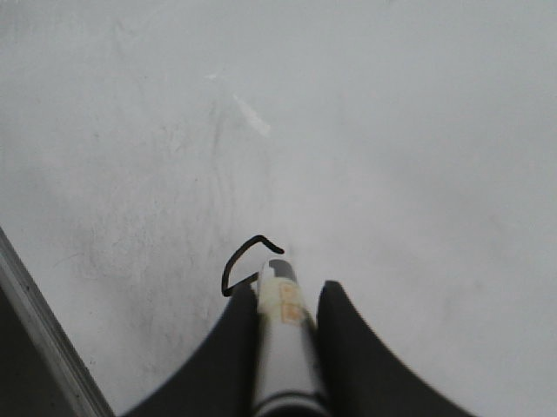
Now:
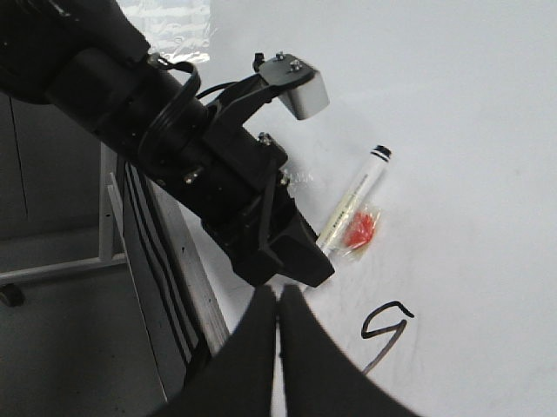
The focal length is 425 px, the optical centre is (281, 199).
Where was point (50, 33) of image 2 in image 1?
moved
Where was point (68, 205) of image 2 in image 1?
out of view
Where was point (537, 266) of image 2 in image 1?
[436, 139]
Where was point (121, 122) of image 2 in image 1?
moved
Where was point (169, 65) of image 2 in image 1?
moved
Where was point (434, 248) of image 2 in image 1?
[297, 145]
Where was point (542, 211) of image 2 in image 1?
[434, 53]
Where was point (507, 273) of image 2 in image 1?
[397, 159]
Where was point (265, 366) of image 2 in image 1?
on the gripper
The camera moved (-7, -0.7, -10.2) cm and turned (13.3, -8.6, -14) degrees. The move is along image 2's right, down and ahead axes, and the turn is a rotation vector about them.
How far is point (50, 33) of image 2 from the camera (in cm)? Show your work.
In image 1: it moved, so can't triangulate
Depth ≈ 20.0 cm
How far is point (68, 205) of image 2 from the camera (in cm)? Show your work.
In image 1: out of view, so can't triangulate
Depth ≈ 123.1 cm
